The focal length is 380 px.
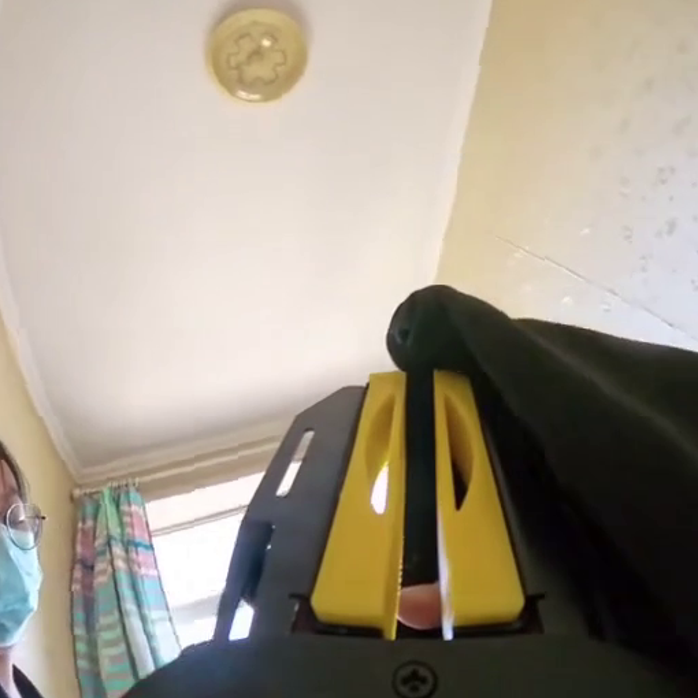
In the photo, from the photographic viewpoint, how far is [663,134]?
0.826 m

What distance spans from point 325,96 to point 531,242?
3.329 feet

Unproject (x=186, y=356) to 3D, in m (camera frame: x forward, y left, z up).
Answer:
(1.868, 0.821, -0.027)

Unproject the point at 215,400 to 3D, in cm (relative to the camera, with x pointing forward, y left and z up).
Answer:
(207.3, 74.8, -27.2)

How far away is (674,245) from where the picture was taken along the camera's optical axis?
2.931 feet

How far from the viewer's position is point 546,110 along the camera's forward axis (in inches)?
47.29

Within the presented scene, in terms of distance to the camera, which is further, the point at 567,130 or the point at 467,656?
the point at 567,130

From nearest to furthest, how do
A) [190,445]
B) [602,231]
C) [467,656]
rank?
[467,656]
[602,231]
[190,445]

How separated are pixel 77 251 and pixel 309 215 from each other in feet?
3.378

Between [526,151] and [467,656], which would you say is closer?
[467,656]

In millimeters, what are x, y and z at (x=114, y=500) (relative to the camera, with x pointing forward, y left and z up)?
(1784, 1296, -768)

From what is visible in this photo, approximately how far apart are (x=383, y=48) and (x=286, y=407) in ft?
6.205

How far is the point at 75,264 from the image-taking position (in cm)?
145.4

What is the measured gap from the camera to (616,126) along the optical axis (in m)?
0.966

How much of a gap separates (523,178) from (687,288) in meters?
0.796

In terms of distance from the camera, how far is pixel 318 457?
0.087 m

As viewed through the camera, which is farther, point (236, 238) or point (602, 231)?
point (236, 238)

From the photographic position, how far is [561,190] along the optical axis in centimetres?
123.7

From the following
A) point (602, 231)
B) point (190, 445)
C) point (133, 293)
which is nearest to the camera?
point (602, 231)

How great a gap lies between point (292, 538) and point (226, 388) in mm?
2099

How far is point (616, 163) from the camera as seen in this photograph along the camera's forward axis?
1006 millimetres

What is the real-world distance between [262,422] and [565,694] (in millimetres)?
2358

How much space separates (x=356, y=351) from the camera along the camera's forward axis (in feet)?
7.177
